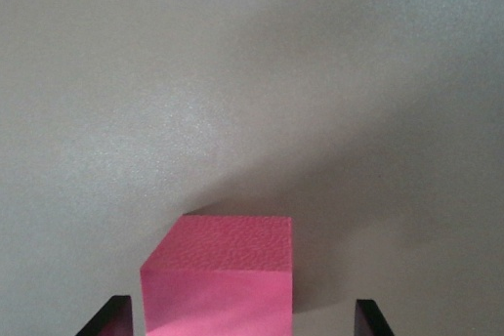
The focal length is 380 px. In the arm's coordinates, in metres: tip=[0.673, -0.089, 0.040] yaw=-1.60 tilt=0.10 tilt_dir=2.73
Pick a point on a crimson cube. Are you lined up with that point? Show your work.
Crimson cube: at (221, 317)
Spot straight below the gripper: (244, 318)
Error right in the image ≈ -0.008 m
Error up in the image ≈ 0.008 m
Image right, in the arm's axes = (cos(yaw), sin(yaw)) = (cos(-1.60), sin(-1.60)) = (-0.029, -1.000)
Image up, in the arm's axes = (-sin(yaw), cos(yaw)) = (1.000, -0.029)
Move = error right · image right + error up · image up = -0.008 · (-0.029, -1.000) + 0.008 · (1.000, -0.029) = (0.008, 0.008) m
Target = tip + move = (0.673, -0.089) + (0.008, 0.008) = (0.681, -0.081) m
Length of the move = √(0.008² + 0.008²) = 0.011 m
Lined up (within 0.02 m)? 0.011 < 0.02, so yes
